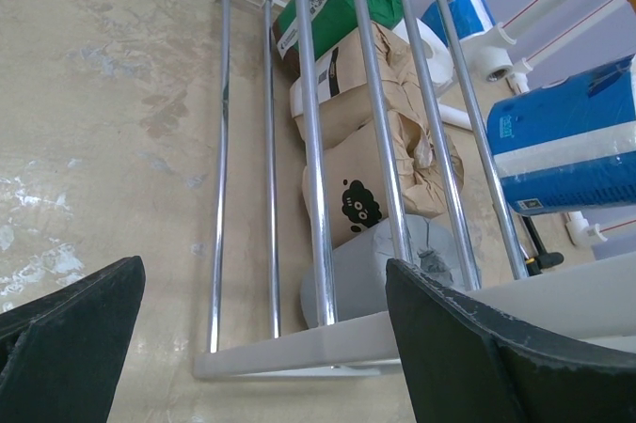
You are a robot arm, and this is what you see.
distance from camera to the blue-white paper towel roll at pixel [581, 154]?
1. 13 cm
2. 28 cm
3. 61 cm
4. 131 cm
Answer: 2
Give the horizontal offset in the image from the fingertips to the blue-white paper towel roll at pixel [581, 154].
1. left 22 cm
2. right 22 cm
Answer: 2
